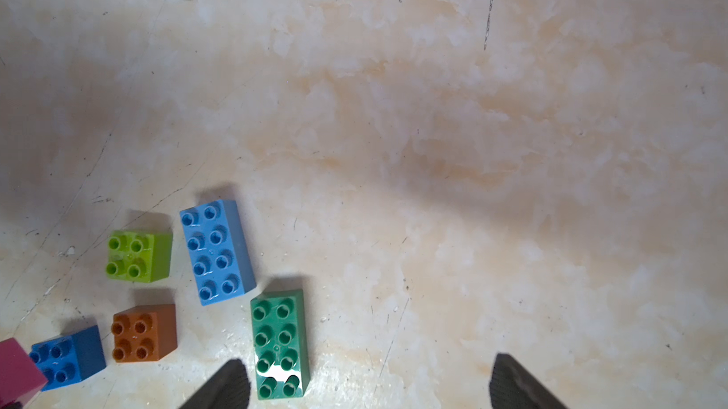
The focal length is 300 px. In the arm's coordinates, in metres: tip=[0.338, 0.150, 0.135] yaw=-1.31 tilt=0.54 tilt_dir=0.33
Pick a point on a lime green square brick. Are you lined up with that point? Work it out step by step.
Lime green square brick: at (139, 252)
Where the gripper would land: (372, 300)
Gap right in the image ~ -0.160 m
Gap up in the image ~ 0.031 m
Image right, in the arm's axes = (cos(yaw), sin(yaw)) = (cos(-1.31), sin(-1.31)) = (0.258, -0.966)
Image up, in the arm's axes = (-sin(yaw), cos(yaw)) = (0.966, 0.258)
Move = gap right * image right + gap up * image up = -0.160 * (0.258, -0.966) + 0.031 * (0.966, 0.258) = (-0.011, 0.163) m
Goal = tip + move = (0.338, 0.150) + (-0.011, 0.163) = (0.327, 0.313) m
Distance to move = sqrt((-0.011)**2 + 0.163**2) = 0.163 m
Lined up (within 0.02 m)? 0.163 >= 0.02, so no
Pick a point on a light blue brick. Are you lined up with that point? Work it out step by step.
Light blue brick: at (216, 245)
Where the gripper would land: (372, 300)
Gap right in the image ~ -0.106 m
Gap up in the image ~ 0.037 m
Image right, in the arm's axes = (cos(yaw), sin(yaw)) = (cos(-1.31), sin(-1.31)) = (0.258, -0.966)
Image up, in the arm's axes = (-sin(yaw), cos(yaw)) = (0.966, 0.258)
Move = gap right * image right + gap up * image up = -0.106 * (0.258, -0.966) + 0.037 * (0.966, 0.258) = (0.008, 0.112) m
Goal = tip + move = (0.338, 0.150) + (0.008, 0.112) = (0.346, 0.262) m
Distance to move = sqrt(0.008**2 + 0.112**2) = 0.112 m
Lined up (within 0.02 m)? 0.112 >= 0.02, so no
